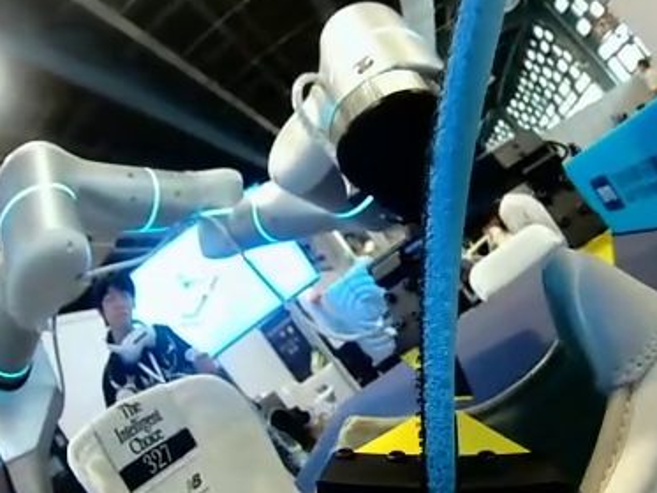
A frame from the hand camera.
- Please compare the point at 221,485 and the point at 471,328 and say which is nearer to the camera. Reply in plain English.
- Between the point at 221,485 and the point at 471,328, the one that comes first in depth is the point at 221,485.
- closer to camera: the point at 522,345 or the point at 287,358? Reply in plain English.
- Of the point at 287,358 and the point at 522,345, the one nearer the lens is the point at 522,345.
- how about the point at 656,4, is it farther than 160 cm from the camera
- Yes
